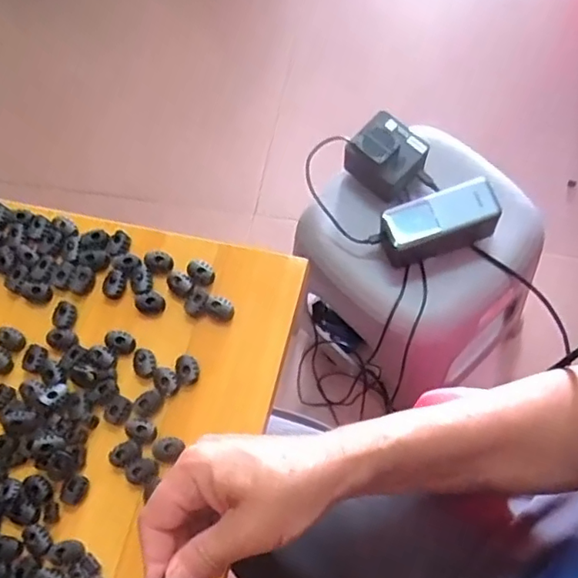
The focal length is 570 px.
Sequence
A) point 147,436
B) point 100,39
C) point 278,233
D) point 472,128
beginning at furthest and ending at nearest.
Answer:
1. point 472,128
2. point 100,39
3. point 278,233
4. point 147,436

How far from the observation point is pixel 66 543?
39.3cm

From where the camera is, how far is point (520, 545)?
16.67 inches

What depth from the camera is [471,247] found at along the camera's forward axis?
0.675m

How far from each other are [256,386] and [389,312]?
277 mm

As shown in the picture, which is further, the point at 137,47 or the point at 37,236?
the point at 137,47

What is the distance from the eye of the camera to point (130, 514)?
40.2 cm

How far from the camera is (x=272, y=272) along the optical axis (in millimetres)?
467

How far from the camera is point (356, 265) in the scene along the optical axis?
2.282 feet

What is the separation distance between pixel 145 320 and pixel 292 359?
457mm

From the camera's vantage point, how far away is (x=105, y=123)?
4.685 feet

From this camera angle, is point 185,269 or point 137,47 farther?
point 137,47

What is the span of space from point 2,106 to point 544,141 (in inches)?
54.17

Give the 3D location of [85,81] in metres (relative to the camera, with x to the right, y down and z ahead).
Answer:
(-0.447, -0.447, 1.402)

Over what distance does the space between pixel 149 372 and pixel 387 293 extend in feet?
1.073

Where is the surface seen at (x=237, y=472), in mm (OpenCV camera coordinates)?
(-28, 103, 310)

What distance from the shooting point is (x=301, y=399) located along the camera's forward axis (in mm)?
900

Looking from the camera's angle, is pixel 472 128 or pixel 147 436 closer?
pixel 147 436

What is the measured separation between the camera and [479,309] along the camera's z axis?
667 millimetres

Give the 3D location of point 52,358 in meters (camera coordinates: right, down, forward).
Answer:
(-0.180, 0.056, 0.453)

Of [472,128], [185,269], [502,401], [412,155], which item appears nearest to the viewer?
[502,401]

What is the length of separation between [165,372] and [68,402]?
0.246 ft

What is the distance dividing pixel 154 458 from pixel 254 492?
0.135 metres
